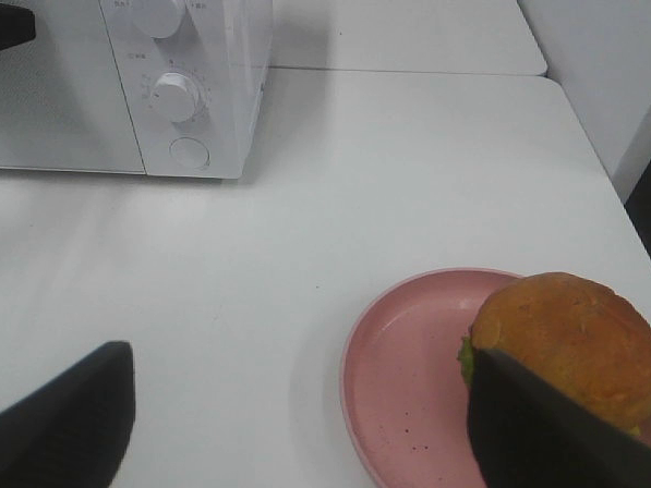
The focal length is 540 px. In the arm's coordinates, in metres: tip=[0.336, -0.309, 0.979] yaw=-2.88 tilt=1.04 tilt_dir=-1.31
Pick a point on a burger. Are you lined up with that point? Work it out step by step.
Burger: pixel (569, 339)
Going straight down, the gripper lands: below the image
Error right in the image: about 0.145 m
Error up in the image: about 0.090 m
Image right, in the arm's axes = (cos(yaw), sin(yaw)) = (cos(-2.88), sin(-2.88)) = (-0.966, -0.259)
Image up, in the arm's axes = (-sin(yaw), cos(yaw)) = (0.259, -0.966)
Move = error right * image right + error up * image up = 0.145 * (-0.966, -0.259) + 0.090 * (0.259, -0.966) = (-0.117, -0.124) m
New position = tip + move = (0.336, -0.309) + (-0.117, -0.124) = (0.219, -0.433) m
Length of the move = sqrt((-0.117)^2 + (-0.124)^2) = 0.170 m
Lined up (within 0.02 m)? 0.170 >= 0.02, so no
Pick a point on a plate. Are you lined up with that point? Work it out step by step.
Plate: pixel (417, 381)
Going straight down, the gripper lands: below the image
Error right in the image: about 0.086 m
Error up in the image: about 0.111 m
Image right, in the arm's axes = (cos(yaw), sin(yaw)) = (cos(-2.88), sin(-2.88)) = (-0.966, -0.259)
Image up, in the arm's axes = (-sin(yaw), cos(yaw)) = (0.259, -0.966)
Move = error right * image right + error up * image up = 0.086 * (-0.966, -0.259) + 0.111 * (0.259, -0.966) = (-0.054, -0.130) m
New position = tip + move = (0.336, -0.309) + (-0.054, -0.130) = (0.282, -0.439) m
Length of the move = sqrt((-0.054)^2 + (-0.130)^2) = 0.141 m
Lined up (within 0.02 m)? 0.141 >= 0.02, so no
